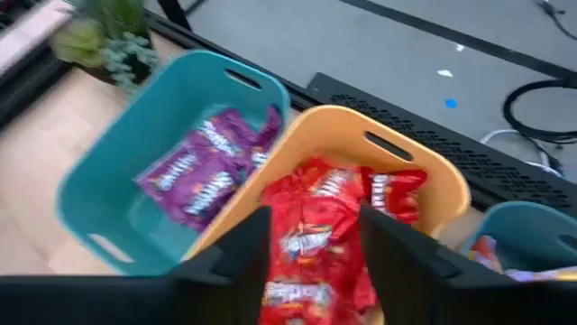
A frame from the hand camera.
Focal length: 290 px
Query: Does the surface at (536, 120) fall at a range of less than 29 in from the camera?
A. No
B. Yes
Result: A.
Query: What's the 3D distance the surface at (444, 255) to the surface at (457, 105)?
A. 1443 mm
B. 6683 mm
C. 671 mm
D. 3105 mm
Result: A.
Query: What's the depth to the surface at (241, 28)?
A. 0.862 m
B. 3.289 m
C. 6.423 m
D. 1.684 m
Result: D.
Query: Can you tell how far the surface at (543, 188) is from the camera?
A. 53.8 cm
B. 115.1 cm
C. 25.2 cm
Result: A.
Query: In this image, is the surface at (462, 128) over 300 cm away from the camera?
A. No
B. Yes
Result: A.
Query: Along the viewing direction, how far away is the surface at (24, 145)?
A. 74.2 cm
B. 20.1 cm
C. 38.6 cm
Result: C.
